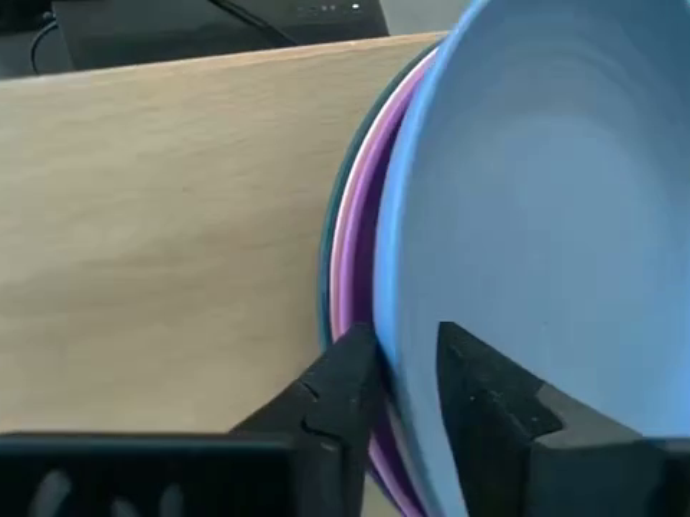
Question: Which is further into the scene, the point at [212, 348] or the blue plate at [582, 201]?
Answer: The blue plate at [582, 201].

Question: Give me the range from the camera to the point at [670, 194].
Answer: 0.195 m.

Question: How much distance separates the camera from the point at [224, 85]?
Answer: 0.148 m.

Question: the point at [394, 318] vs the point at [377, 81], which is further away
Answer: The point at [377, 81].

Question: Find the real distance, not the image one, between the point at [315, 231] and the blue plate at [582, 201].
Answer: 0.105 m.

